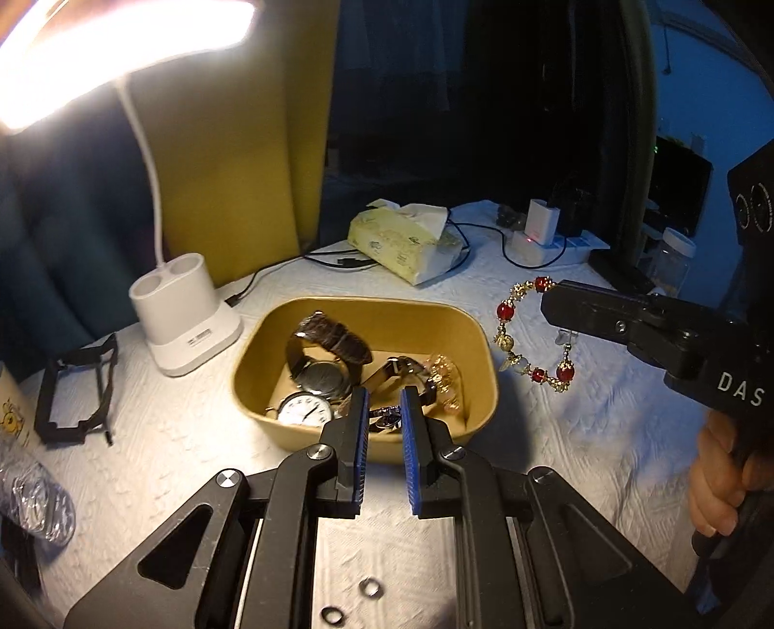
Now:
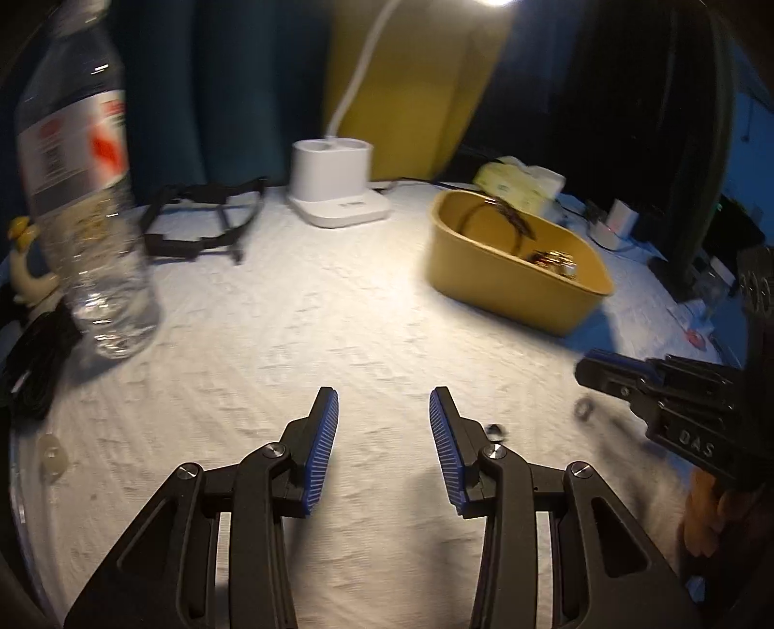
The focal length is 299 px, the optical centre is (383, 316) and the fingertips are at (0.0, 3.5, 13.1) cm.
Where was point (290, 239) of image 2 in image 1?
[146, 403]
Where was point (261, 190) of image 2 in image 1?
[116, 348]
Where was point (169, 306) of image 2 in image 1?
[75, 496]
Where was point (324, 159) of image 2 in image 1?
[156, 301]
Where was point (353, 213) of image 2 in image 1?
[200, 351]
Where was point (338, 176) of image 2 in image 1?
[178, 310]
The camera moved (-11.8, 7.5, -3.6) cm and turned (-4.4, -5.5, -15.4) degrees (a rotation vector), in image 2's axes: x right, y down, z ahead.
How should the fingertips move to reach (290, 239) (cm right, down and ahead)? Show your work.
In image 1: (146, 403)
Lens distortion: too large to triangulate
Depth ≈ 25.5 cm
Right of the camera ≈ -8.5 cm
Down from the camera ≈ -6.9 cm
Offset = (right, down, depth) - fingertips = (-8.5, -6.9, 25.5) - (0.0, 3.5, 13.1) = (-8.5, -10.4, 12.4) cm
Between the fingers? no
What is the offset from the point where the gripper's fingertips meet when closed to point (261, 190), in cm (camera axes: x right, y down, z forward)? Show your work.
In image 1: (116, 348)
Lens distortion: too large to triangulate
Depth ≈ 25.9 cm
Right of the camera ≈ -12.0 cm
Down from the camera ≈ -12.4 cm
Offset = (right, down, depth) - fingertips = (-12.0, -12.4, 25.9) - (0.0, 3.5, 13.1) = (-12.0, -15.9, 12.8) cm
Between the fingers? no
